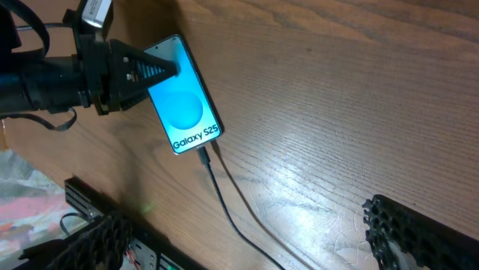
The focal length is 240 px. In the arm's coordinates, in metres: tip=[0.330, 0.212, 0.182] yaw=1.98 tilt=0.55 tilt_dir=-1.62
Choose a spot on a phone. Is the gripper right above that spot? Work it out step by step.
Phone: at (182, 102)
Going straight down, the gripper lands at: (325, 137)
Gap right in the image ≈ -0.177 m
Gap up in the image ≈ 0.032 m
Image right, in the arm's axes = (cos(yaw), sin(yaw)) = (cos(1.98), sin(1.98)) = (-0.398, 0.917)
Image up, in the arm's axes = (-sin(yaw), cos(yaw)) = (-0.917, -0.398)
Move = gap right × image right + gap up × image up = -0.177 × (-0.398, 0.917) + 0.032 × (-0.917, -0.398) = (0.041, -0.175) m
Target = tip + move = (0.330, 0.212) + (0.041, -0.175) = (0.371, 0.037) m
Length of the move = √(0.041² + (-0.175)²) = 0.180 m
Lined up (within 0.02 m)? 0.180 ≥ 0.02, so no
